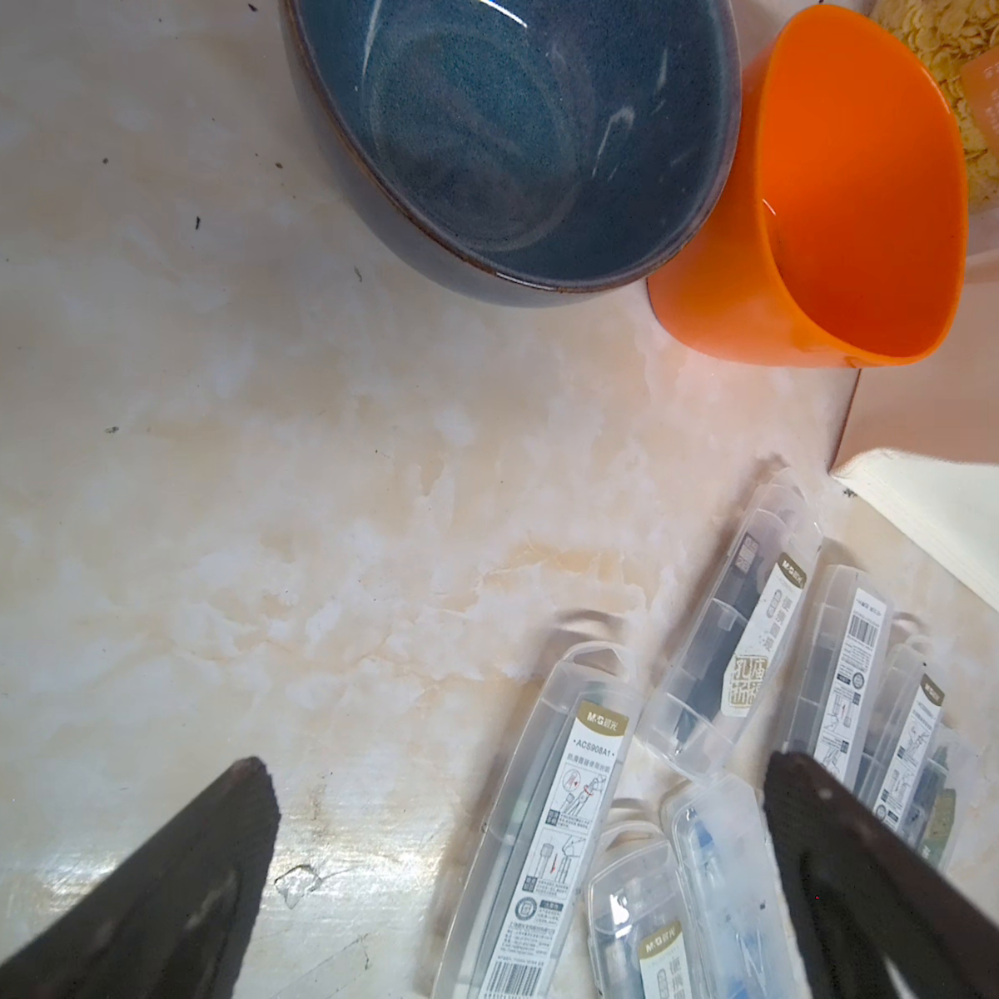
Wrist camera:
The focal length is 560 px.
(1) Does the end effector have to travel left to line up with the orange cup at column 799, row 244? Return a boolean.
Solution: false
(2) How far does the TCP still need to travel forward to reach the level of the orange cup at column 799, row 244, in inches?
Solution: 8.9 inches or so.
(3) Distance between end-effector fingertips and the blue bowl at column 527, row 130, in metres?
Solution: Around 0.210 metres, I'd say.
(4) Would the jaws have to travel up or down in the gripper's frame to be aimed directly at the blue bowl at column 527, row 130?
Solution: Shift up.
